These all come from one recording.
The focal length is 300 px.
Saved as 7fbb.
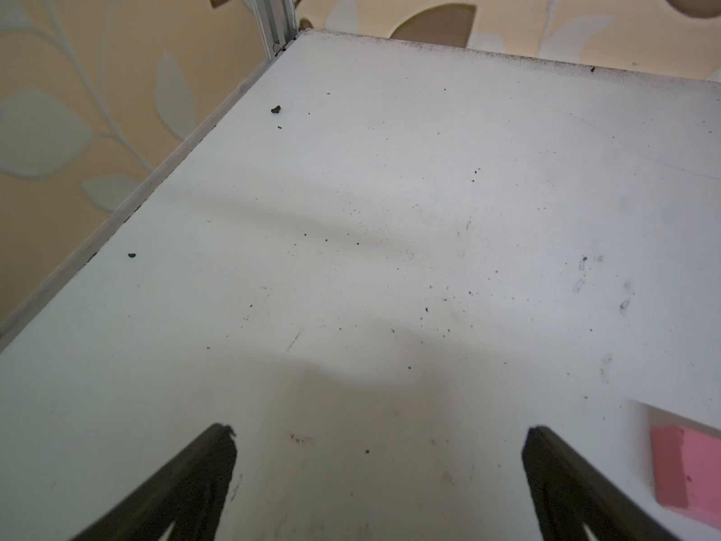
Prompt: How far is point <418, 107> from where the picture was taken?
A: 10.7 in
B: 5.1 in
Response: A: 10.7 in

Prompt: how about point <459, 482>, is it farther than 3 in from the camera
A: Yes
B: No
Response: A: Yes

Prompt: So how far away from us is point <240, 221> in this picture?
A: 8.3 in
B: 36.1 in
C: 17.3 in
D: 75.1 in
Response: A: 8.3 in

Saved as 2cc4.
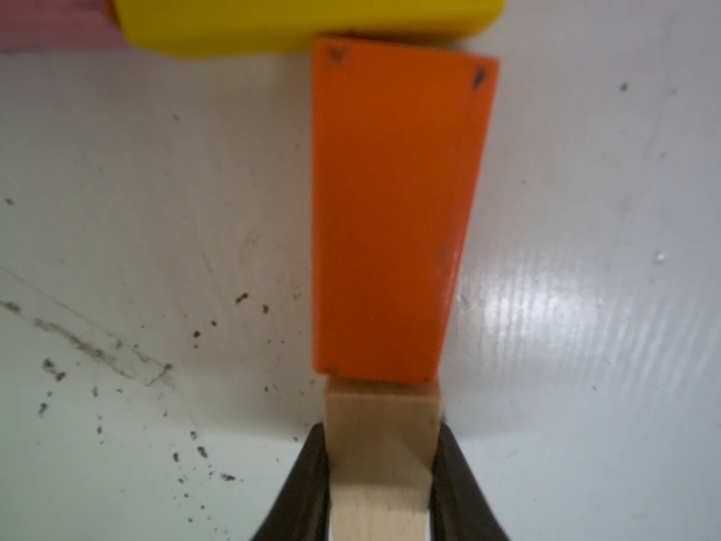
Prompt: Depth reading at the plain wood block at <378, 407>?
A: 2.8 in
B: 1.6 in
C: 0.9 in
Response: A: 2.8 in

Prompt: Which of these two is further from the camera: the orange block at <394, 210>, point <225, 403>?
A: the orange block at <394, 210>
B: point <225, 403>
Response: B: point <225, 403>

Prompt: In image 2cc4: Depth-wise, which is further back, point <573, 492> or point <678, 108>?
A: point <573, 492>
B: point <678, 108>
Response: A: point <573, 492>

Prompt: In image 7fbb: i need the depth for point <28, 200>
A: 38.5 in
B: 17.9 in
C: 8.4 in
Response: C: 8.4 in

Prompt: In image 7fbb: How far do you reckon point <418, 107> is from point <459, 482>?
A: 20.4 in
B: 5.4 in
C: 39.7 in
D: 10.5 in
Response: D: 10.5 in

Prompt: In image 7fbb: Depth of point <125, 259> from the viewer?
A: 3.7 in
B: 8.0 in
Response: B: 8.0 in

